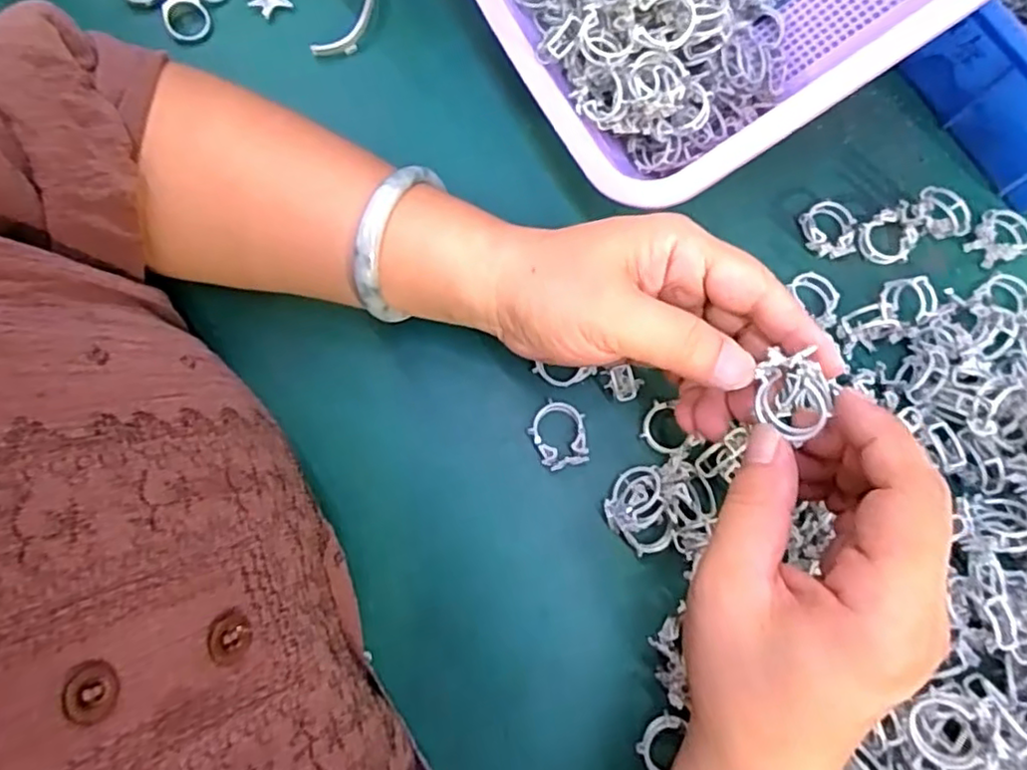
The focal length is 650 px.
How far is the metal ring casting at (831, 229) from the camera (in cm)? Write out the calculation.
Edge pixels: (797, 223), (858, 223)
Real size ≈ 3.2 cm
Size in pixels = 858 − 797 = 61 px
Depth = focal length × real size ÷ size in pixels = 650 × 3.2 ÷ 61 = 34.1 cm
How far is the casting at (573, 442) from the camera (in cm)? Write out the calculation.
Edge pixels: (557, 401), (557, 471)
Real size ≈ 3.3 cm
Size in pixels = 471 − 401 = 70 px
Depth = focal length × real size ÷ size in pixels = 650 × 3.3 ÷ 70 = 30.6 cm
